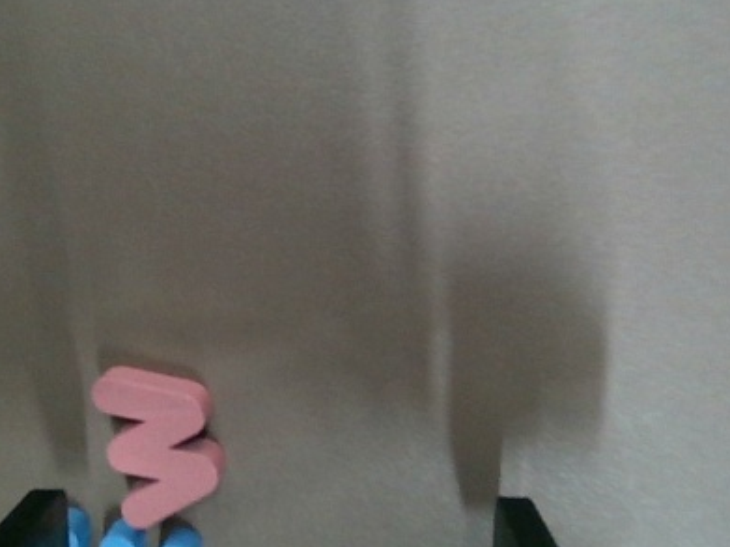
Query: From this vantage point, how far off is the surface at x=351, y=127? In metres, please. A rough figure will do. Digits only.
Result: 0.15
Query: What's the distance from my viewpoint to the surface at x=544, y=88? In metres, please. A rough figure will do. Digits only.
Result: 0.14
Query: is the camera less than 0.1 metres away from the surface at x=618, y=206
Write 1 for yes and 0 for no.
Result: 0
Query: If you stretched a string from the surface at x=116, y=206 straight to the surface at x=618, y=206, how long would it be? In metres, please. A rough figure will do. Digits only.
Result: 0.10
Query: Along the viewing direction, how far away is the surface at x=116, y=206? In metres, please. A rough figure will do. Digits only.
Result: 0.15
